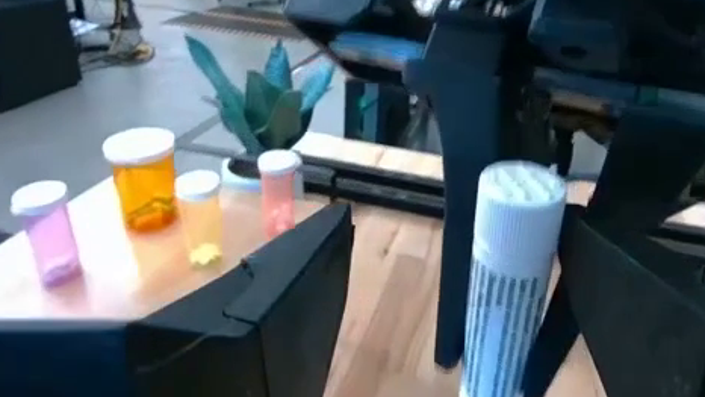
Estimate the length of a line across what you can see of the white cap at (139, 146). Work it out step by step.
True size: about 4.8 cm
Edges: (103, 146), (173, 146)
Size in the image = 173 - 103 = 70 px
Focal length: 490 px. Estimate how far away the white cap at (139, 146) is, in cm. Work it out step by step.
Distance from the camera = focal length * true size / size in the image = 490 * 4.8 / 70 = 33.6 cm
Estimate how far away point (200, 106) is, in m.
3.081
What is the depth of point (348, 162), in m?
0.774
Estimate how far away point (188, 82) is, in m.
3.427
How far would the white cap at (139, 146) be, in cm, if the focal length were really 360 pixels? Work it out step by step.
Distance from the camera = focal length * true size / size in the image = 360 * 4.8 / 70 = 24.7 cm
